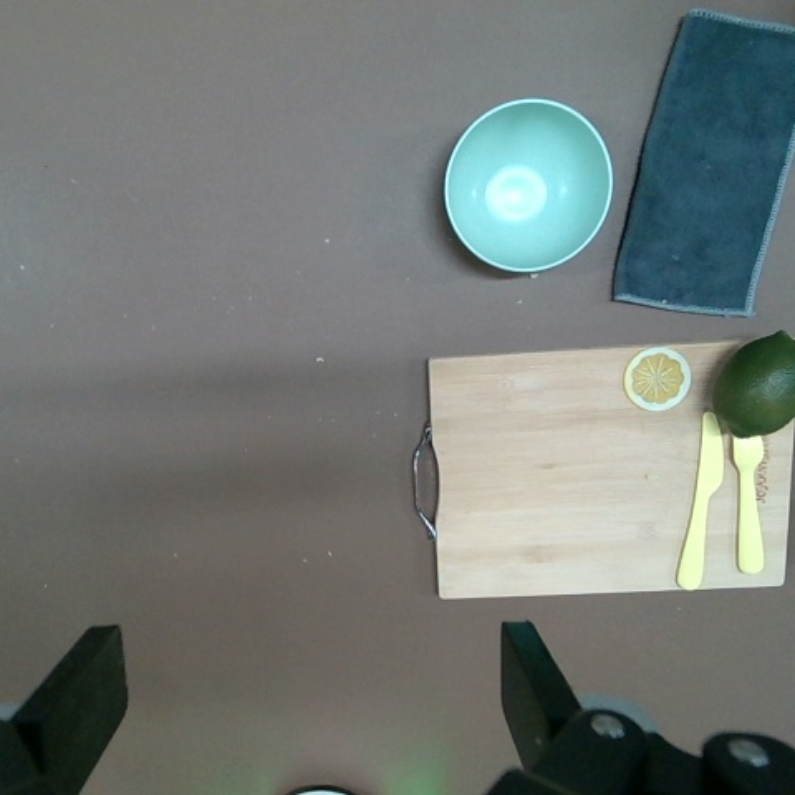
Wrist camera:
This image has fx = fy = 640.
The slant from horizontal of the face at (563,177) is 25°.
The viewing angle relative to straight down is 11°.
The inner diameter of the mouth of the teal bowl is 13cm.
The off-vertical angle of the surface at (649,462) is 90°.
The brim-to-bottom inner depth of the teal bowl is 3cm.
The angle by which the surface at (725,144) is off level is 0°.
